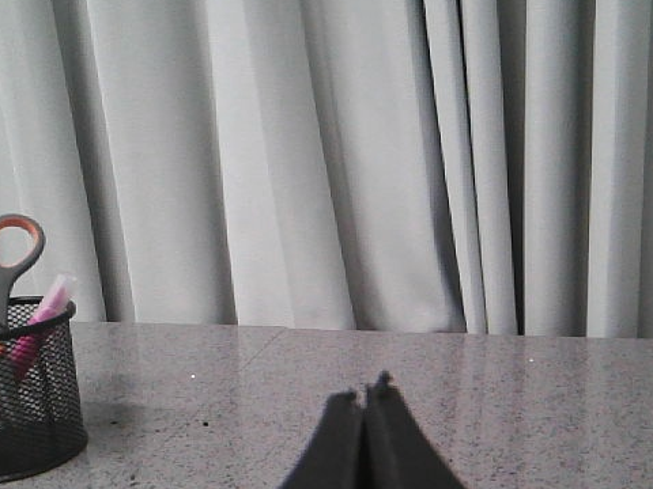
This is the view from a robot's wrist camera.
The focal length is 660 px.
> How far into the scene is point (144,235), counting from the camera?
Point (144,235) sits about 740mm away.
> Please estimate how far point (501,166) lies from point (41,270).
About 527mm apart.
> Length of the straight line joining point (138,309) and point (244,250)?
They're about 150mm apart.
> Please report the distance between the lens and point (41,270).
Maybe 787mm.
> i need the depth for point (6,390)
Looks like 429mm.
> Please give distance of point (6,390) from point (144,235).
Close to 327mm.
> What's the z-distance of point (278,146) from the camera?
661mm.
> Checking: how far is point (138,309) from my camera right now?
The depth is 764mm.
